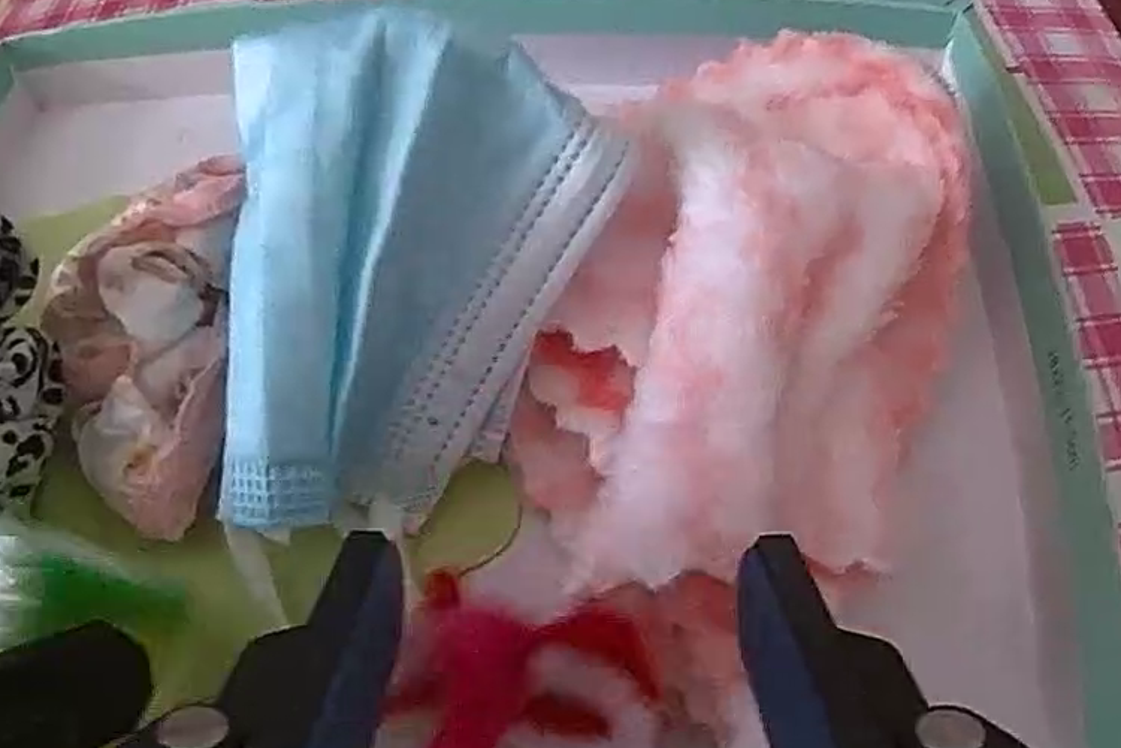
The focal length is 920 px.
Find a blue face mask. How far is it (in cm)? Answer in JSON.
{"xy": [432, 195], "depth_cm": 14.8}
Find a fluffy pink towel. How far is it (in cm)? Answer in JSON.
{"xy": [739, 364], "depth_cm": 13.3}
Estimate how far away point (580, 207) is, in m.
0.154
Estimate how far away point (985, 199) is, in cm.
20.1
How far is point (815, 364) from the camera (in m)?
0.142
